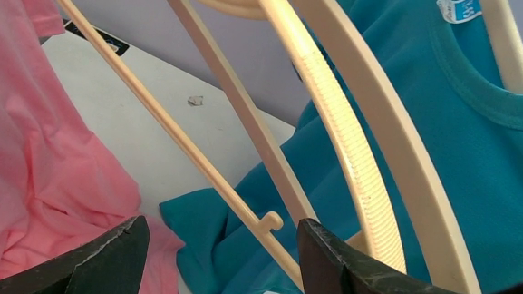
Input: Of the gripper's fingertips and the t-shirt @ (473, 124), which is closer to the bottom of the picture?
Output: The gripper's fingertips.
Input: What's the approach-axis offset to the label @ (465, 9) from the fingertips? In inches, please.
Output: 5.2 in.
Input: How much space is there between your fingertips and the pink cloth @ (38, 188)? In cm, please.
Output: 39.0 cm.
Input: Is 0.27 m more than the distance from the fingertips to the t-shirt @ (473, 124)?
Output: Yes.
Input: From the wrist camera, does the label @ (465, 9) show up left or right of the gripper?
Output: Right.
